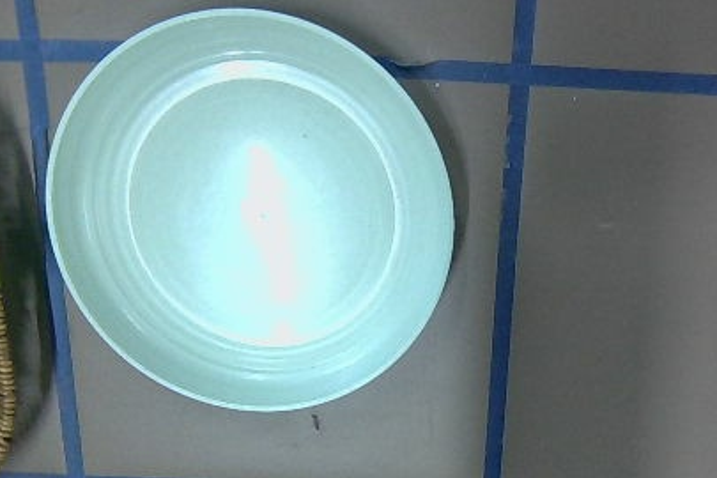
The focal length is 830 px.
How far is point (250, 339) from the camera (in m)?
0.439
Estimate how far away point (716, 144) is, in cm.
42.2
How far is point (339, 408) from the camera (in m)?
0.464
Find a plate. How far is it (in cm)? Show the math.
Location: (248, 192)
Edge pixels: (46, 209), (450, 209)
Size in pixels = 450 − 46 = 404 px
Actual size ≈ 19.5 cm
Depth = focal length × actual size / size in pixels = 830 × 19.5 / 404 = 40.1 cm
